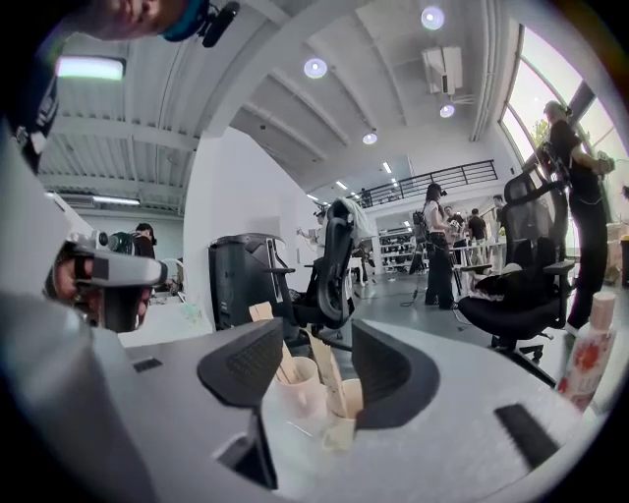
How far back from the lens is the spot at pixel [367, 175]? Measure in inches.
245.7
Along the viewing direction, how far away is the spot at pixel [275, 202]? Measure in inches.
119.0
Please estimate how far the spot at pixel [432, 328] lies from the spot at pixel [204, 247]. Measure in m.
2.397
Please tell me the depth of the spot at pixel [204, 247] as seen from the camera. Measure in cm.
127.8
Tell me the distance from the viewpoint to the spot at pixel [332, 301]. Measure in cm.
90.3
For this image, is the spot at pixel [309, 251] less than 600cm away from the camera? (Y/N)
Y
